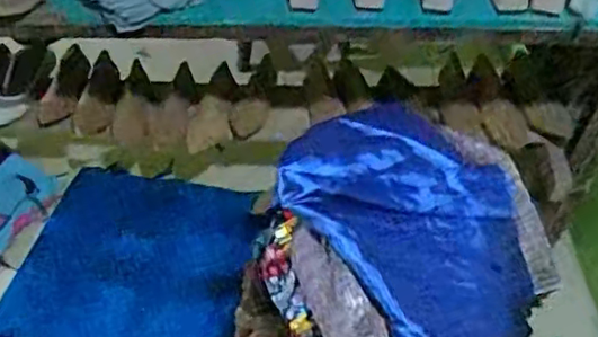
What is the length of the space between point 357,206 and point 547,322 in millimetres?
765

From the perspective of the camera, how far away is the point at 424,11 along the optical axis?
1.069 meters

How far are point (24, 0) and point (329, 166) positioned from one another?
58.6 centimetres

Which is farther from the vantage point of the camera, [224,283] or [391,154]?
[224,283]

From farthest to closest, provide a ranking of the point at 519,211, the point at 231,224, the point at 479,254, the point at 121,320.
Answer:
the point at 231,224, the point at 121,320, the point at 519,211, the point at 479,254

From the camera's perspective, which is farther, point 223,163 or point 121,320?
point 223,163

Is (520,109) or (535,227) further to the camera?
(520,109)

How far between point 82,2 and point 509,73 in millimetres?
885

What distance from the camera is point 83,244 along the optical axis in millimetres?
1492

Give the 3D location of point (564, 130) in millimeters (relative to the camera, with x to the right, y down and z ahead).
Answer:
(520, -74, 1431)

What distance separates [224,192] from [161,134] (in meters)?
0.199

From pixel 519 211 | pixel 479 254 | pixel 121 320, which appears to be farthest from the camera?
pixel 121 320

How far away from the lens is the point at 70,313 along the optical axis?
53.92 inches

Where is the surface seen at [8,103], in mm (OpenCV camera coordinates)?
(-607, -137, 1402)

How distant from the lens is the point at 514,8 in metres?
1.068

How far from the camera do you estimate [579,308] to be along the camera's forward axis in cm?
140.4

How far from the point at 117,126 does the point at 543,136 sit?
0.889 m

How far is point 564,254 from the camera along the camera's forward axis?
56.91 inches

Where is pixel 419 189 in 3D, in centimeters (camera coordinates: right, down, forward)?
(14.1, 2.6, 83.9)

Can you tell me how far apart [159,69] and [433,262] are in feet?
2.749

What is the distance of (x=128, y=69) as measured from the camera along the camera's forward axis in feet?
4.660

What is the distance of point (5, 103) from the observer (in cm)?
140.5

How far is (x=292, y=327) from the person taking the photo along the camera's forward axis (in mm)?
811
